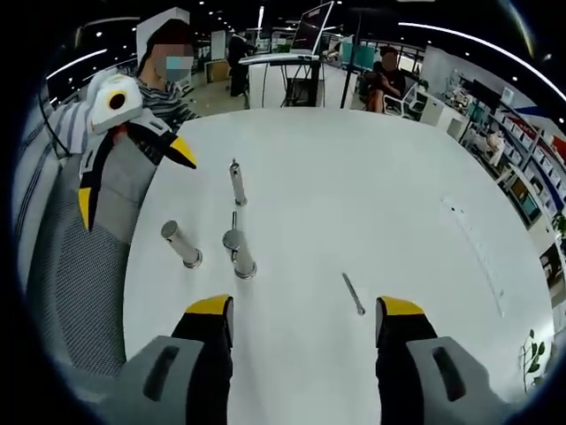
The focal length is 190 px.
- depth order the point at [335, 329] vs the loose cotter pin located at [353, 293] - farther: The loose cotter pin located at [353, 293].
- real distance the point at [152, 265] to the loose cotter pin located at [353, 293]: 9.8 inches.
- camera range to the point at [447, 266]: 8.3 inches.
- range to the point at [274, 96]: 66.5 inches.
- spatial distance the point at [233, 88] to the point at [298, 288]: 153.7 inches.
- Euclidean the point at [335, 329]–the point at [447, 266]: 8.0 inches.
- viewer distance to the point at [152, 265]: 7.2 inches.
